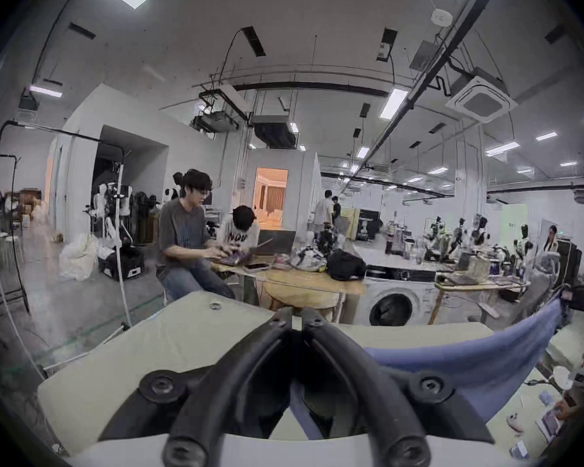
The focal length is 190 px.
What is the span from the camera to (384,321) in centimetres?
123.2

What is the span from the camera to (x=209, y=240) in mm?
1504

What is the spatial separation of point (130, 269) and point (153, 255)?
1.309 meters

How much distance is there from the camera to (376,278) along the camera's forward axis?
1.174 m

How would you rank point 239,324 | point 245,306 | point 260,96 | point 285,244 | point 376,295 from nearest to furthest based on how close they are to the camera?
point 239,324
point 245,306
point 376,295
point 285,244
point 260,96

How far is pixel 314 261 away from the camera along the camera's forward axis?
1.229m

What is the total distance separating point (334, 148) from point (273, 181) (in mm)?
3850

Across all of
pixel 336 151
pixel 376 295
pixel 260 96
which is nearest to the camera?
pixel 376 295

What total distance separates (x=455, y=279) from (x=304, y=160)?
5579mm

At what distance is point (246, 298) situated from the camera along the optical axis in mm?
1588

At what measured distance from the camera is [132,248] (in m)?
2.027

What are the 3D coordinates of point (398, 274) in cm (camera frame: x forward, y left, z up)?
(114.3, -73.3, -28.5)

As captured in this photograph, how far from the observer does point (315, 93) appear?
5.134m

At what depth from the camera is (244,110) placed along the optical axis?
381.8 centimetres

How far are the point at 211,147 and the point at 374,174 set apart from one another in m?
6.894

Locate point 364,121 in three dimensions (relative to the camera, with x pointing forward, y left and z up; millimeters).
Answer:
(6376, -2936, 4552)

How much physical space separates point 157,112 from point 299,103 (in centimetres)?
488.3

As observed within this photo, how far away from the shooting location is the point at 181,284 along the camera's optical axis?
113.7cm

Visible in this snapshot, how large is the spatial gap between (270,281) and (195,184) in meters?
0.853

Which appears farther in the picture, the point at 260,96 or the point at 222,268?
the point at 260,96

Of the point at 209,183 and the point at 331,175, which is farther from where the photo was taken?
the point at 331,175

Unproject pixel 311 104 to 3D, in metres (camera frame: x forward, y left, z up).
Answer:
(5.859, -0.701, 4.760)

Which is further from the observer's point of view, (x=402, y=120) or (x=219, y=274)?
(x=402, y=120)
